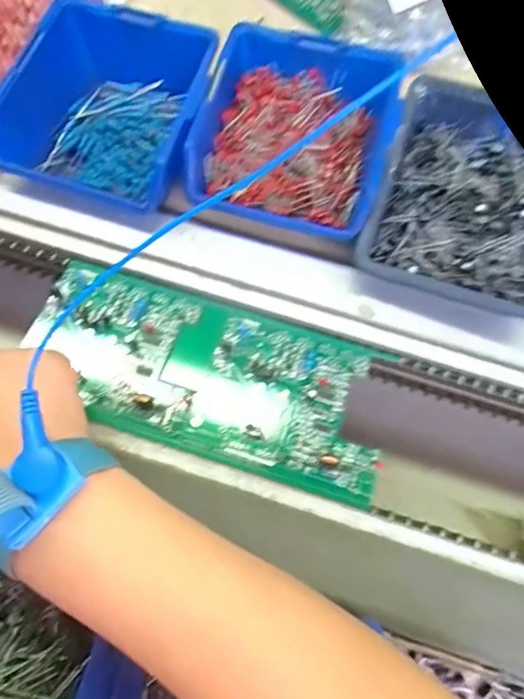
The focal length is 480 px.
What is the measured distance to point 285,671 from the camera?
0.529 ft

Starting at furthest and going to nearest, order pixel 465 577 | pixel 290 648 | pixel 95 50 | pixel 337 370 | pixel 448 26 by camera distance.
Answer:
pixel 448 26, pixel 95 50, pixel 337 370, pixel 465 577, pixel 290 648

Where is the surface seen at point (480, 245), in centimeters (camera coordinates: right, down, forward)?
(13.4, -6.4, 29.5)

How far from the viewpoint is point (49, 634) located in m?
0.25

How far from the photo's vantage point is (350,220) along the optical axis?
0.31 meters

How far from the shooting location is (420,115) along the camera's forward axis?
1.057ft

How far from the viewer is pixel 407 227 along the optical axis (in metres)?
0.31

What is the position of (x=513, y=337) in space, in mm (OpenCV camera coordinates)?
(158, -7, 301)

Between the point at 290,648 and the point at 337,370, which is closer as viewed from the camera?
the point at 290,648

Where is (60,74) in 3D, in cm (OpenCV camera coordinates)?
(-13.7, -18.7, 32.7)

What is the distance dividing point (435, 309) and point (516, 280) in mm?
49

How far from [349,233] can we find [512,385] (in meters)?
0.14

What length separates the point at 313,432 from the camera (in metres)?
0.28

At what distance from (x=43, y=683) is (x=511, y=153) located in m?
0.41

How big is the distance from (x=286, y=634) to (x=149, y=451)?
12.6 centimetres

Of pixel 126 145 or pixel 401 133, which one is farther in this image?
pixel 126 145

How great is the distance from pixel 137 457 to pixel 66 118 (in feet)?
0.82

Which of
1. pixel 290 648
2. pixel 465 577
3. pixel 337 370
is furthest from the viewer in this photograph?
pixel 337 370

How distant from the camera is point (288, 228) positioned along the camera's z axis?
1.018 feet

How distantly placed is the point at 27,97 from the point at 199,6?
8.14 inches

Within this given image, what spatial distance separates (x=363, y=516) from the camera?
25.5cm

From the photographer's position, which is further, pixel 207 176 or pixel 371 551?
pixel 207 176

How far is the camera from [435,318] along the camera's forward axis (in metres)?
0.31
